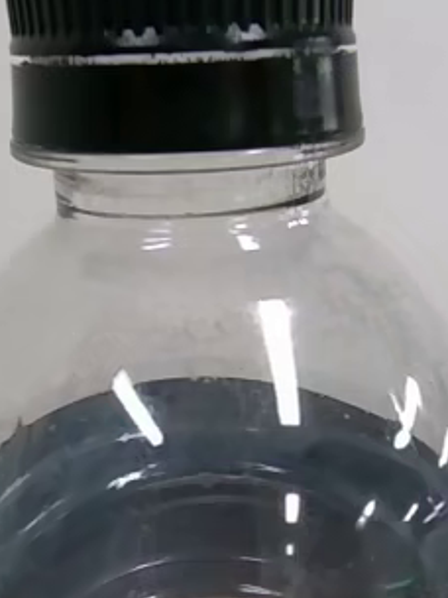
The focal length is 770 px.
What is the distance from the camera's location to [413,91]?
0.373 m

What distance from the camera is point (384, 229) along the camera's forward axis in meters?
0.376

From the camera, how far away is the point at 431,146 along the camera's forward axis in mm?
380

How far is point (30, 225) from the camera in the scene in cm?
31.2

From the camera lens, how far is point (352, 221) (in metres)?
0.369
